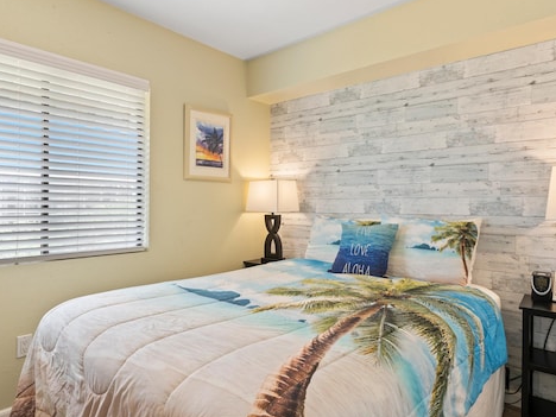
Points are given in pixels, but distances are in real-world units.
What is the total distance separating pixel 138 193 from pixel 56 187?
0.57 meters

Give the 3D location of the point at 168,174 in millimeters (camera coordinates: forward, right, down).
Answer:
(2972, -877, -275)

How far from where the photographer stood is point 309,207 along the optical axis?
3.53 m

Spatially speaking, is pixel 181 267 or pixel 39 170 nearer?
pixel 39 170

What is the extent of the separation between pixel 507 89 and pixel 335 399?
7.76ft

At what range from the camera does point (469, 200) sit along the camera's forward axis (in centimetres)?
257

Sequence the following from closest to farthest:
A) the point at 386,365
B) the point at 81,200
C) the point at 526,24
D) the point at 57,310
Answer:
1. the point at 386,365
2. the point at 57,310
3. the point at 526,24
4. the point at 81,200

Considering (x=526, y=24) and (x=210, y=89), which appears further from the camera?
(x=210, y=89)

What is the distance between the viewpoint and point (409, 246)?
96.3 inches

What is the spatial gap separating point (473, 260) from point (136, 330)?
200 centimetres

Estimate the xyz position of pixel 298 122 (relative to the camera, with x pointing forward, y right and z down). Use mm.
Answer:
(3624, 204, -834)

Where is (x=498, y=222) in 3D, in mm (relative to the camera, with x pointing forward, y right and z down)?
(2446, 1453, 94)

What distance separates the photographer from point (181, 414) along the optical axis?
951 mm

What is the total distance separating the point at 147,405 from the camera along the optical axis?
104cm

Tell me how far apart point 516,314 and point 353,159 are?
1.62 meters

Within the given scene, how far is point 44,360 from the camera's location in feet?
5.18

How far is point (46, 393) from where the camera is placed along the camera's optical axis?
1.52m

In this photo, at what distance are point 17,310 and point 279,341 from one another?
181 cm

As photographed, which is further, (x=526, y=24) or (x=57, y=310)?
(x=526, y=24)

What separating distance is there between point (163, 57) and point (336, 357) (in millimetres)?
2663

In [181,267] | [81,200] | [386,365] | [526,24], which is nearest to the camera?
[386,365]

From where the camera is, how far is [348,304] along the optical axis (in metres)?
1.69

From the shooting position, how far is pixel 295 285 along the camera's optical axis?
6.92 ft
